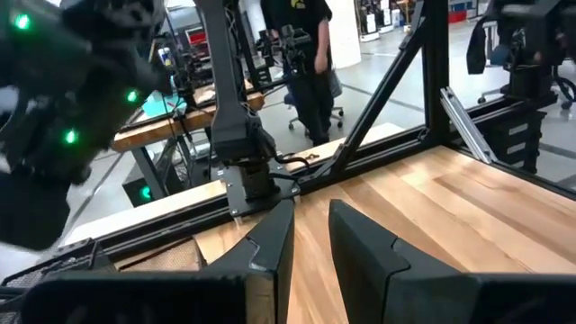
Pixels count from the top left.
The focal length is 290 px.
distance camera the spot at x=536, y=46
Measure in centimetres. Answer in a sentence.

In this image, the depth of the spot at x=536, y=46 is roughly 54.6 centimetres.

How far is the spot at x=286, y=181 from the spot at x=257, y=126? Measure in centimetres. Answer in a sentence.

A string stretched from the spot at x=286, y=181 to the spot at x=257, y=126 would measure 11.9 centimetres.

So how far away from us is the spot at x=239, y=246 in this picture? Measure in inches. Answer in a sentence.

The distance from the camera to the spot at x=239, y=246 is 2.7 inches.

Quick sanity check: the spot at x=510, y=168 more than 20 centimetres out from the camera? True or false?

true

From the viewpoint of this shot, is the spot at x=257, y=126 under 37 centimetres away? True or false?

false

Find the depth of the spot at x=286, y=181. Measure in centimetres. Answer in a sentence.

Looking through the camera, the spot at x=286, y=181 is about 53.0 centimetres away.

